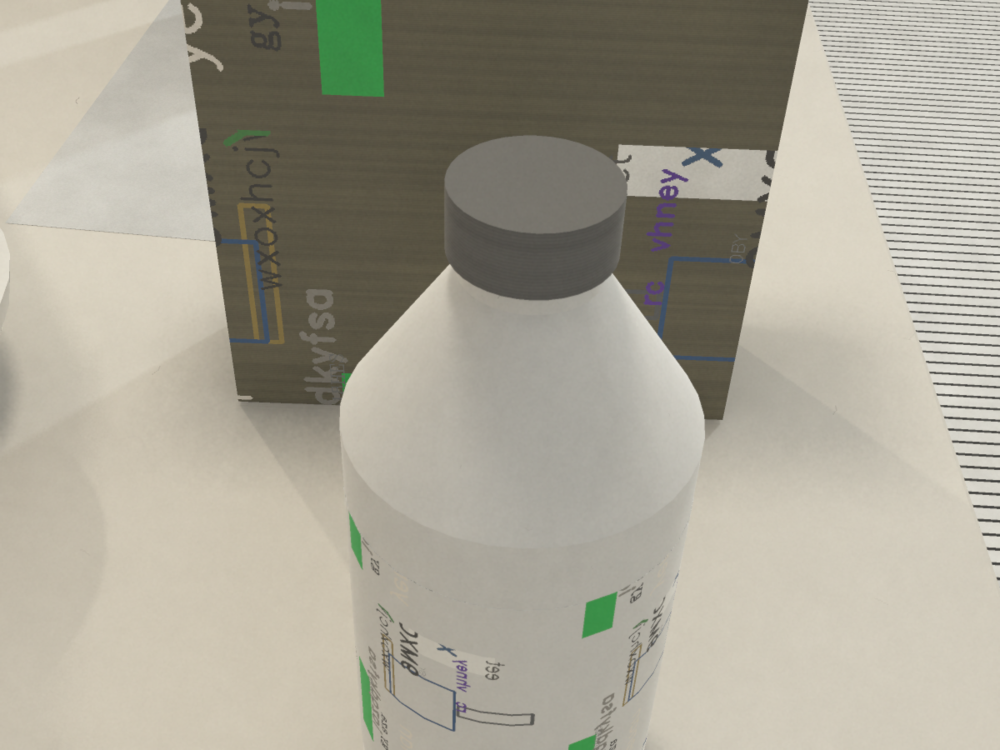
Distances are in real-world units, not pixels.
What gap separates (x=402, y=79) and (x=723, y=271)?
11.1cm

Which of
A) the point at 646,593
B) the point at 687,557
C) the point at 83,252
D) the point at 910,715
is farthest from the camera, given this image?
the point at 83,252

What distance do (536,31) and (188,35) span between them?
9.1 cm

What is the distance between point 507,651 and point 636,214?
0.537 feet

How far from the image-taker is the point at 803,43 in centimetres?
62.1

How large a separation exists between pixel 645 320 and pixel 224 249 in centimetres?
17.8

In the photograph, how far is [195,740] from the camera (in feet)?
1.014

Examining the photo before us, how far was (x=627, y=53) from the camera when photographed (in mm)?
321

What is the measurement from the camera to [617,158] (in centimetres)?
34.1

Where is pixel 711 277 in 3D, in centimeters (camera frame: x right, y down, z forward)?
(6.3, -2.9, 36.7)

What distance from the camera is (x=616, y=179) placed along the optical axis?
202 mm

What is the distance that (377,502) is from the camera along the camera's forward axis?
21.7 centimetres

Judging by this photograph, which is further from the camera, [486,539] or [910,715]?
[910,715]

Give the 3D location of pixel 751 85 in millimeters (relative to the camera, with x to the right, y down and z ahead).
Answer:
(67, -77, 326)

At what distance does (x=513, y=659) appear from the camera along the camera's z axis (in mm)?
228

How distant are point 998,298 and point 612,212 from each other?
1623 mm

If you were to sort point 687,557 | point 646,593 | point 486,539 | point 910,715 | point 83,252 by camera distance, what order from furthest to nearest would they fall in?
point 83,252
point 687,557
point 910,715
point 646,593
point 486,539

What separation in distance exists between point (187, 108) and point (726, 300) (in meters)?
0.291

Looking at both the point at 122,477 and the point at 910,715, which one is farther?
the point at 122,477

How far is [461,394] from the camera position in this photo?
0.207m

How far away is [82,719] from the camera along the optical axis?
0.313 metres

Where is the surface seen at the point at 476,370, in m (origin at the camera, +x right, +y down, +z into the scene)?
(-0.004, -0.001, 0.206)

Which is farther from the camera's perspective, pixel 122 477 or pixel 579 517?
pixel 122 477
